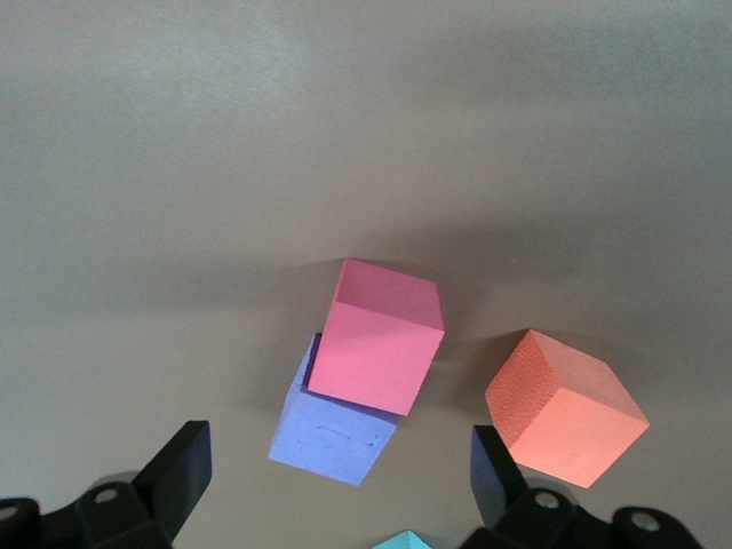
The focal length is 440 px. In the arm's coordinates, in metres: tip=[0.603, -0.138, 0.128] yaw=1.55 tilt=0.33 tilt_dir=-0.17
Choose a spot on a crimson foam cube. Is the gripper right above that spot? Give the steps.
Crimson foam cube: at (384, 331)
Where the gripper would land: (356, 339)
Error right in the picture ≈ 0.015 m
Error up in the picture ≈ 0.005 m
Picture right, in the arm's axes = (cos(yaw), sin(yaw)) = (cos(1.55), sin(1.55)) = (0.021, 1.000)
Picture up, in the arm's axes = (-sin(yaw), cos(yaw)) = (-1.000, 0.021)
Move = error right × picture right + error up × picture up = 0.015 × (0.021, 1.000) + 0.005 × (-1.000, 0.021) = (-0.005, 0.015) m
New position = tip + move = (0.603, -0.138) + (-0.005, 0.015) = (0.598, -0.123) m
Distance to move = √((-0.005)² + 0.015²) = 0.016 m
Lined up (within 0.02 m)? 0.016 < 0.02, so yes
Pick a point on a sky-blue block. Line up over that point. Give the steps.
Sky-blue block: at (328, 437)
Where the gripper would land: (356, 339)
Error right in the picture ≈ -0.019 m
Error up in the picture ≈ -0.069 m
Picture right, in the arm's axes = (cos(yaw), sin(yaw)) = (cos(1.55), sin(1.55)) = (0.021, 1.000)
Picture up, in the arm's axes = (-sin(yaw), cos(yaw)) = (-1.000, 0.021)
Move = error right × picture right + error up × picture up = -0.019 × (0.021, 1.000) + (-0.069) × (-1.000, 0.021) = (0.069, -0.020) m
New position = tip + move = (0.603, -0.138) + (0.069, -0.020) = (0.672, -0.158) m
Distance to move = √(0.069² + (-0.020)²) = 0.072 m
Lined up already (within 0.02 m)? 0.072 ≥ 0.02, so no
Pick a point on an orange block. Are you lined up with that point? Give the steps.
Orange block: at (567, 418)
Where the gripper would land: (356, 339)
Error right in the picture ≈ 0.118 m
Error up in the picture ≈ -0.052 m
Picture right, in the arm's axes = (cos(yaw), sin(yaw)) = (cos(1.55), sin(1.55)) = (0.021, 1.000)
Picture up, in the arm's axes = (-sin(yaw), cos(yaw)) = (-1.000, 0.021)
Move = error right × picture right + error up × picture up = 0.118 × (0.021, 1.000) + (-0.052) × (-1.000, 0.021) = (0.054, 0.117) m
New position = tip + move = (0.603, -0.138) + (0.054, 0.117) = (0.657, -0.021) m
Distance to move = √(0.054² + 0.117²) = 0.129 m
Lined up (within 0.02 m)? 0.129 ≥ 0.02, so no
